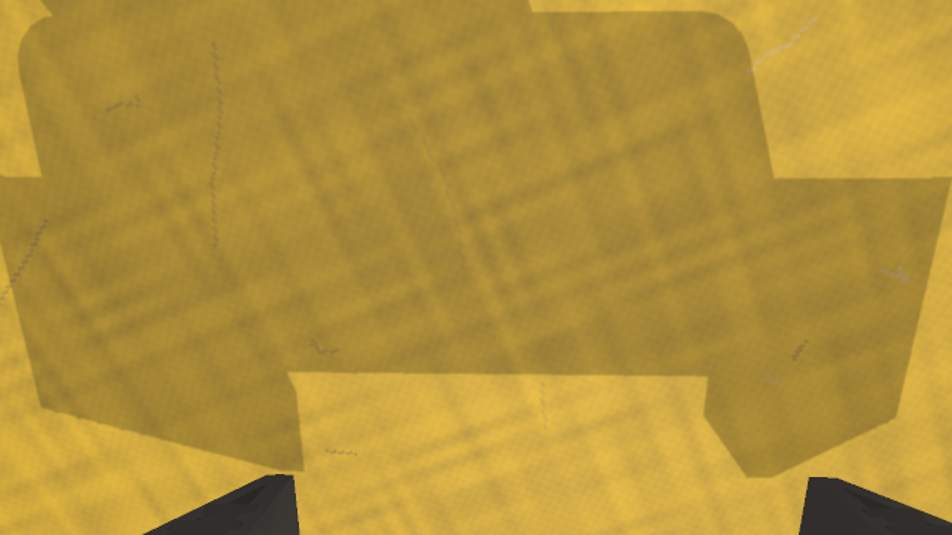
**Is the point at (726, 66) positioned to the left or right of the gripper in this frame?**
Right.

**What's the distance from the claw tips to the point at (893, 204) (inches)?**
3.0 inches.

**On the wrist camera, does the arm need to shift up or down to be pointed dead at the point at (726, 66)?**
Up.

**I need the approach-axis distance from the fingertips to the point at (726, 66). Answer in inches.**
0.5 inches.

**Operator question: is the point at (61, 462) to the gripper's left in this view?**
Yes.

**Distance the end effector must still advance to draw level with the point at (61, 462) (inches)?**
0.6 inches.

